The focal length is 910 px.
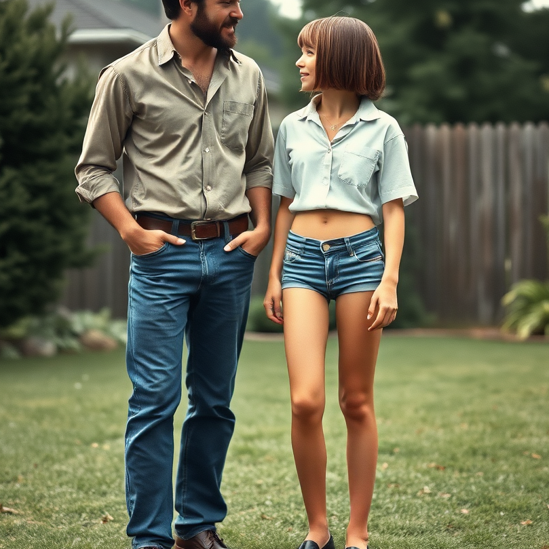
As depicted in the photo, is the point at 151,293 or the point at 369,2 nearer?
the point at 151,293

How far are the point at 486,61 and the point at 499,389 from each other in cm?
1371

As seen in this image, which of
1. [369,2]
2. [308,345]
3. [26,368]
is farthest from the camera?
[369,2]

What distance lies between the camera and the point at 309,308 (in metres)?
3.20

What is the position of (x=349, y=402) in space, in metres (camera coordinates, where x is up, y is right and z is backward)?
(-0.46, 0.27, -3.27)

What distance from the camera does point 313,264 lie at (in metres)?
3.21

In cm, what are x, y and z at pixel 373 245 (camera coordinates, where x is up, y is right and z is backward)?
(10, 36, -324)

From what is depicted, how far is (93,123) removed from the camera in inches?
126

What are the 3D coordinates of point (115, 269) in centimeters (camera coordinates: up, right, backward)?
(7, -207, -1177)

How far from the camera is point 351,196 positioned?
321 cm

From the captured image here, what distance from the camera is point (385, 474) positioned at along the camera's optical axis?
4.67m

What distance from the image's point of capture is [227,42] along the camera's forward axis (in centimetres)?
322

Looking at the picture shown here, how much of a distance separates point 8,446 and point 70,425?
0.65 m

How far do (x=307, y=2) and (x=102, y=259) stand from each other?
1256 centimetres

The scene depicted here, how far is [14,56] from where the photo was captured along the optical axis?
8.24m

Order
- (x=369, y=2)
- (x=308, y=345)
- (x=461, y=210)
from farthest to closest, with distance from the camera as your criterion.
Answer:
(x=369, y=2), (x=461, y=210), (x=308, y=345)

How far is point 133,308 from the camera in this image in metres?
3.25

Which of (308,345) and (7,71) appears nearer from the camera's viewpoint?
(308,345)

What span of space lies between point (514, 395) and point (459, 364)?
160cm

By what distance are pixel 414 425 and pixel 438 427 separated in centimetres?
15

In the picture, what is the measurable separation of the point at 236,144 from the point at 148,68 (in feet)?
1.36

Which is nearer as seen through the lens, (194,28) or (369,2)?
(194,28)

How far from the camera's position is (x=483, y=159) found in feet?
36.9
